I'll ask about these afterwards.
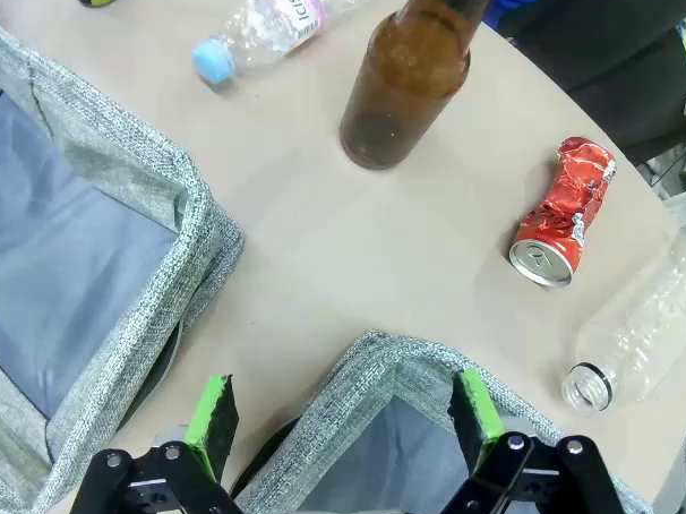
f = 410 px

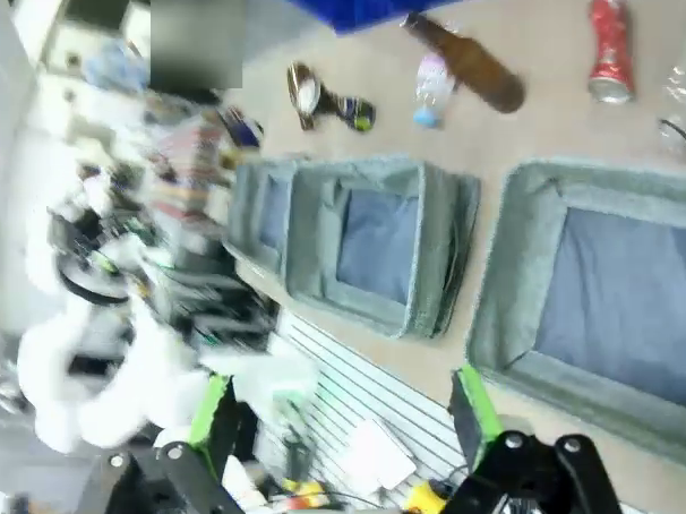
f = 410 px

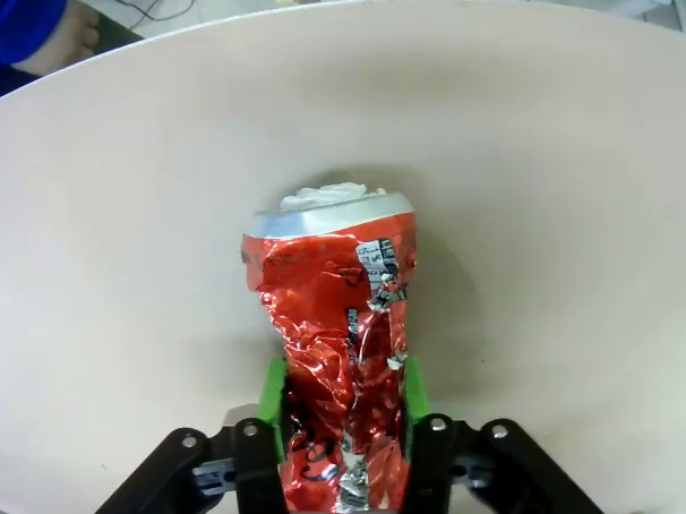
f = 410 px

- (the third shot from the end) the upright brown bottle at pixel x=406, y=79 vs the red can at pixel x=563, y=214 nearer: upright brown bottle
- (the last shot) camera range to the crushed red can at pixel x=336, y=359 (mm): 115
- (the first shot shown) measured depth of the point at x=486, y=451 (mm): 100
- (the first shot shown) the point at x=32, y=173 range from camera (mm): 239
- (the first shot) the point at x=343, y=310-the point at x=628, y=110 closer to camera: point at x=343, y=310
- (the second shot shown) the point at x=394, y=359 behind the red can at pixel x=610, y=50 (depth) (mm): 262
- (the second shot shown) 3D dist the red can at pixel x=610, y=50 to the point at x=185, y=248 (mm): 2129
